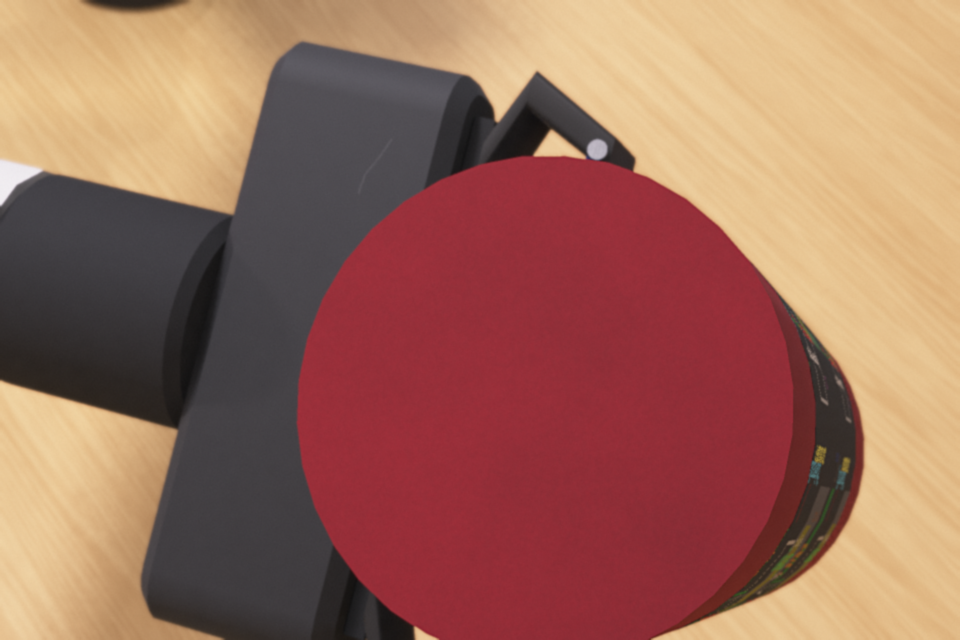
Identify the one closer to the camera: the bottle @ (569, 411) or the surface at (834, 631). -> The bottle @ (569, 411).
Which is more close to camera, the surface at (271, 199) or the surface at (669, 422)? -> The surface at (669, 422).
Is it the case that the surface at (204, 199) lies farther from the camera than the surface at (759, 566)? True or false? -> True.
